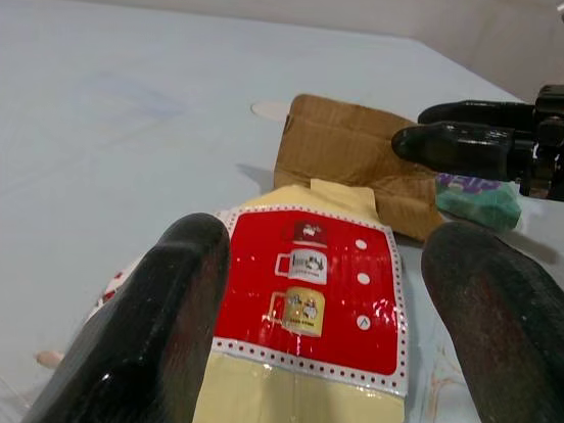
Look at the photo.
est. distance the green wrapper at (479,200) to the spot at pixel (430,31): 69 cm
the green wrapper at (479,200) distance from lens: 28 cm
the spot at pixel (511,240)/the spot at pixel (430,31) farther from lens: The spot at pixel (430,31)
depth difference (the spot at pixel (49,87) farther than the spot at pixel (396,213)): 10 cm
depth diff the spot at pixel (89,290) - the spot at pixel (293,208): -3 cm
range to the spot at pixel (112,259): 20 cm
